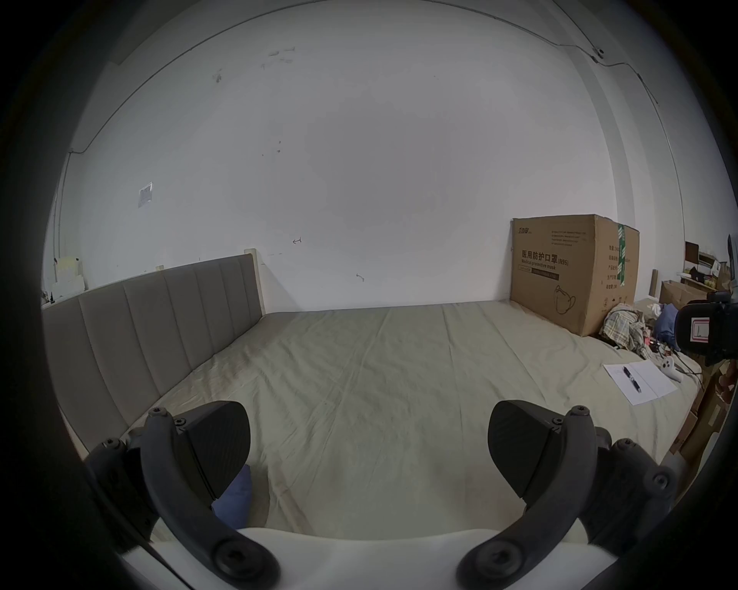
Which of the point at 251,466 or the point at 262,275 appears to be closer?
the point at 251,466

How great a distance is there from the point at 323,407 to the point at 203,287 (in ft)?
2.088

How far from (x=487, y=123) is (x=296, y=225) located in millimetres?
1283

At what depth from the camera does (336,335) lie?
0.837 metres

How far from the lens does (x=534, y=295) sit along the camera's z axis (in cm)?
93.1

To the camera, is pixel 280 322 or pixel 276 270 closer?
pixel 280 322

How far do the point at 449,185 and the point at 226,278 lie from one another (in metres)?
1.191

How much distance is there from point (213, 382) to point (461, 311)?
1.064 metres

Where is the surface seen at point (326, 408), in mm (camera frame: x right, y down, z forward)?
(-96, 252, 441)

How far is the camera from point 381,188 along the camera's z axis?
103.8cm

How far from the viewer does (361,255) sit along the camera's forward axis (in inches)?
44.53

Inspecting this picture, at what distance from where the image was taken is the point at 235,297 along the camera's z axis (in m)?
0.886

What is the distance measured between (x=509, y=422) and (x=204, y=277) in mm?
929

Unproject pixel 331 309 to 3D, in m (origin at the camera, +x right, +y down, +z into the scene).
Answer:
(-0.206, 0.076, 1.173)

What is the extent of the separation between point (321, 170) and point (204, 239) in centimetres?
86.2

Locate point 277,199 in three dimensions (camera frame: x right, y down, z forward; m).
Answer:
(-0.503, -0.526, 1.056)

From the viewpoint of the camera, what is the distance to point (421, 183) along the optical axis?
1027mm

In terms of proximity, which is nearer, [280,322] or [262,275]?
[280,322]

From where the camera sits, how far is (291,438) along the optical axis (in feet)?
1.151

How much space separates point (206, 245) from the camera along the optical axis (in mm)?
1120

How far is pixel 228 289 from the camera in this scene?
2.728 feet
